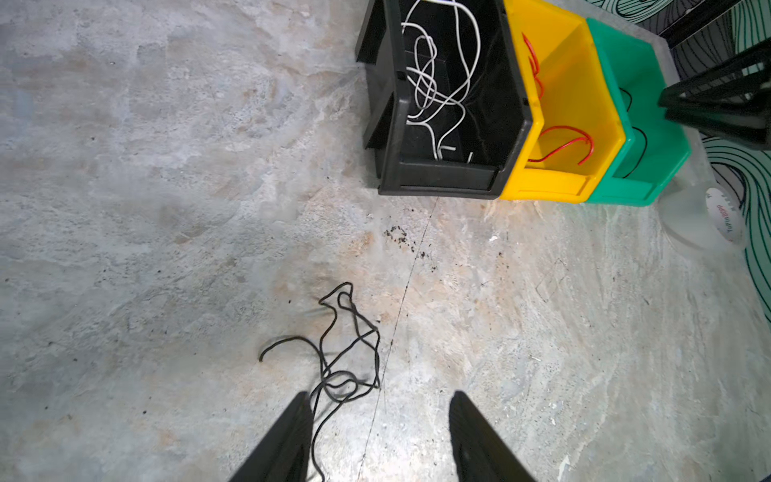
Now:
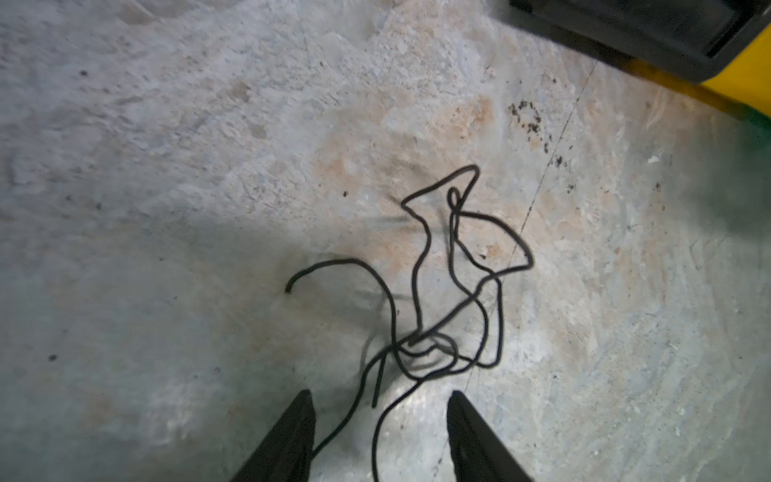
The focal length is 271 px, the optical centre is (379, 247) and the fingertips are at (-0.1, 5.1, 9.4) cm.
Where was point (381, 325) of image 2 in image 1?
[316, 372]
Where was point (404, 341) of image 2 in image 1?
[328, 379]
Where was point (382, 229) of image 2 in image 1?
[313, 316]
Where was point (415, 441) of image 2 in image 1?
[345, 442]
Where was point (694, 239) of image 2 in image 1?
[538, 282]
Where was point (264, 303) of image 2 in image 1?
[248, 369]
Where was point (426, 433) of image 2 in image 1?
[352, 436]
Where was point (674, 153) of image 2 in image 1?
[509, 230]
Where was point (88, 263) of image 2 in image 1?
[160, 361]
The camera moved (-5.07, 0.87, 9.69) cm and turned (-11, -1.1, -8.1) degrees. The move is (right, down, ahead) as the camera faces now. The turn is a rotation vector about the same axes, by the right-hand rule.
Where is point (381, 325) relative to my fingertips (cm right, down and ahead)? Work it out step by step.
In image 1: (316, 372)
Lens distortion: small
Without the rotation = (316, 372) rotated by (11, 1.1, 8.1) degrees = (313, 304)
Disparity in x = 313 − 381 = -68 px
Pixels from centre = 313 − 379 = -66 px
Depth = (focal length × move right − pixels from centre × move ahead) / disparity = (271 × (-5.07) − (-66) × 9.69) / (-68) = (-1373.97 − (-639.54)) / (-68) = -734.43 / (-68) = 10.8 cm
Right of the camera ≈ 0.1 cm
Down from the camera ≈ 2.9 cm
From the fingertips = (right, down, depth) − fingertips = (0.1, 2.9, 10.8) − (-0.1, 5.1, 9.4) = (0.2, -2.2, 1.4) cm
Between the fingers? no
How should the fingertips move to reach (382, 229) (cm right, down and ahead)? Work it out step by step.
In image 1: (313, 316)
Lens distortion: small
Without the rotation = (313, 316) rotated by (11, 1.1, 8.1) degrees = (315, 253)
Disparity in x = 315 − 382 = -67 px
Pixels from centre = 315 − 379 = -64 px
Depth = (focal length × move right − pixels from centre × move ahead) / disparity = (271 × (-5.07) − (-64) × 9.69) / (-67) = (-1373.97 − (-620.16)) / (-67) = -753.81 / (-67) = 11.3 cm
Right of the camera = (x − centre x) × depth / focal length = (382 − 379) × 11.3 / 271 = 0.1 cm
Down from the camera = (y − centre y) × depth / focal length = (229 − 247) × 11.3 / 271 = -0.8 cm
From the fingertips = (right, down, depth) − fingertips = (0.1, -0.8, 11.3) − (-0.1, 5.1, 9.4) = (0.2, -5.9, 1.9) cm
Between the fingers? no
